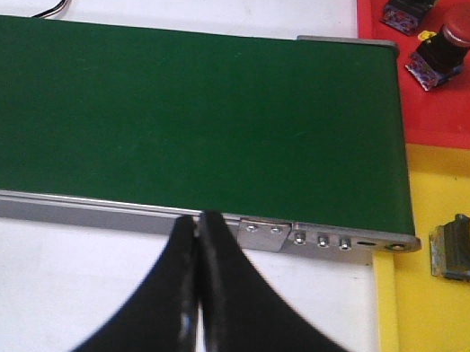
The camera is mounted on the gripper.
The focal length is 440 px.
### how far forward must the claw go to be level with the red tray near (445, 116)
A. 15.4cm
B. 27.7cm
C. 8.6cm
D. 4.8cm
B

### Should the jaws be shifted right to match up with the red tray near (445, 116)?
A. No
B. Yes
B

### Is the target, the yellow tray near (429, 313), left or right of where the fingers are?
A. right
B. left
A

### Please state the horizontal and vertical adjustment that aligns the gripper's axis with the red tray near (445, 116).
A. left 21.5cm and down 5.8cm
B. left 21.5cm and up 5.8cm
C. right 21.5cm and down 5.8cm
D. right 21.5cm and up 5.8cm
C

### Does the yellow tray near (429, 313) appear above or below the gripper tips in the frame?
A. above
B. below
B

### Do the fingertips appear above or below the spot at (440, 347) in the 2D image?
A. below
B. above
B

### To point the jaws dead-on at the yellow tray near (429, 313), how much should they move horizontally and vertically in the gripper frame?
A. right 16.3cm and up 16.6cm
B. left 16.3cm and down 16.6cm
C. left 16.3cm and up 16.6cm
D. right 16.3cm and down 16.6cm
D

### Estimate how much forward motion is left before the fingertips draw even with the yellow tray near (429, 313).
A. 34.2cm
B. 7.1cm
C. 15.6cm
C

